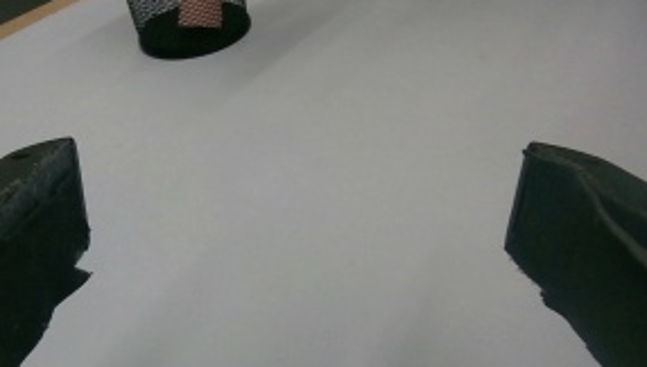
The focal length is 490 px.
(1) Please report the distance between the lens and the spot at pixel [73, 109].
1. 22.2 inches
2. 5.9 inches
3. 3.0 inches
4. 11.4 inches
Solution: 4
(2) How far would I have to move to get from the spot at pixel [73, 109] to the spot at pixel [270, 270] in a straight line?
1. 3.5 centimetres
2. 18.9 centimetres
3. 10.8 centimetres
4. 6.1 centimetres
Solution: 2
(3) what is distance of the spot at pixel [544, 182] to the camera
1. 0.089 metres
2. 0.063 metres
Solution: 1
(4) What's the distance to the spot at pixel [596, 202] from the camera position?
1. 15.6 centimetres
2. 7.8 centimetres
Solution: 2
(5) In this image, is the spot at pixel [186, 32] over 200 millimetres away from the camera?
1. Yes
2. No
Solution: 1
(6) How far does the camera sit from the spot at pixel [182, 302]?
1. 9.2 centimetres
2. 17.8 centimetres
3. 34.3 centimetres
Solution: 2
